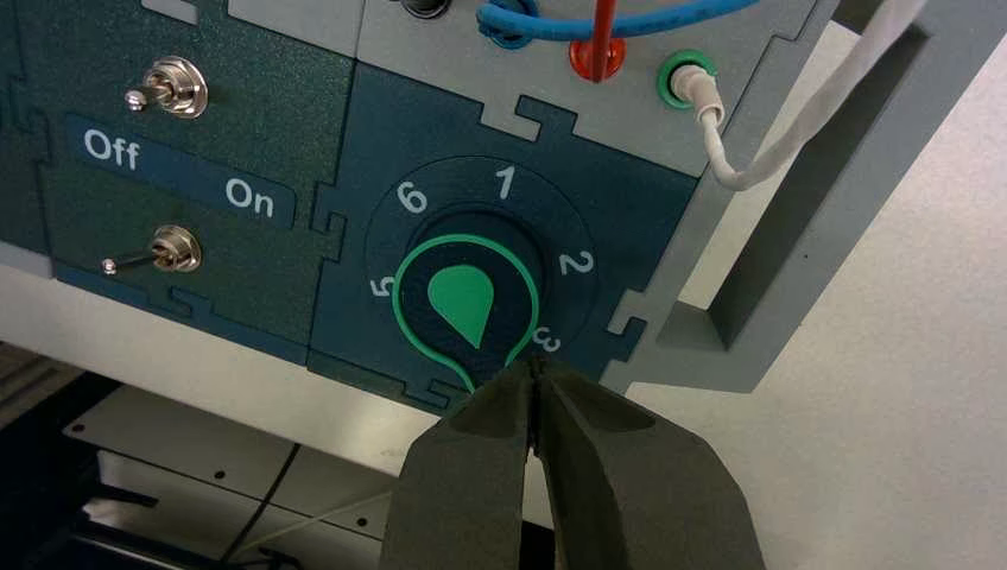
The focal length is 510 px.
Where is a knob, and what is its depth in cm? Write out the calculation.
Pixel: (172, 88)
Edges: (164, 109), (172, 56)
Size in pixels = sqrt((172 - 164)**2 + (109 - 56)**2) = 54 px
Real size ~ 1.5 cm
Distance from the camera = focal length * real size / size in pixels = 510 * 1.5 / 54 = 14.2 cm
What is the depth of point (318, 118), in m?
0.14
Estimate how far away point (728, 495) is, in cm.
7.1
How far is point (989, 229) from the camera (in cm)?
21.4
